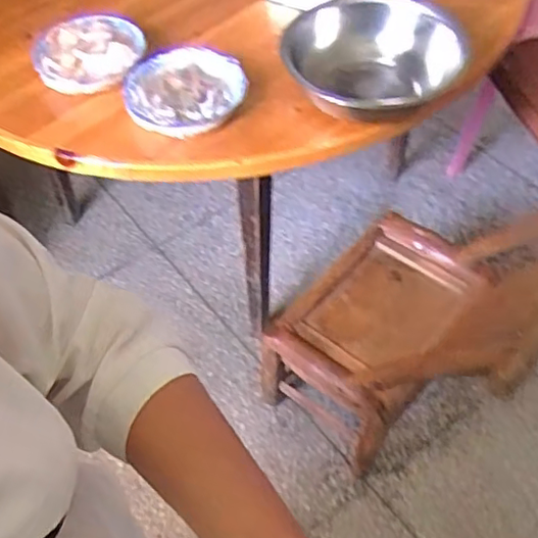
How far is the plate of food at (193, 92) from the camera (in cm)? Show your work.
Edge pixels: (122, 91), (247, 91)
Actual size ≈ 18.9 cm
Size in the image = 247 - 122 = 125 px
Focal length ≈ 630 px
Depth = focal length * actual size / size in the image = 630 * 18.9 / 125 = 95.3 cm
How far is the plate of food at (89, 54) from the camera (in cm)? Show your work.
Edge pixels: (30, 51), (147, 51)
Actual size ≈ 18.6 cm
Size in the image = 147 - 30 = 117 px
Depth = focal length * actual size / size in the image = 630 * 18.6 / 117 = 100.2 cm
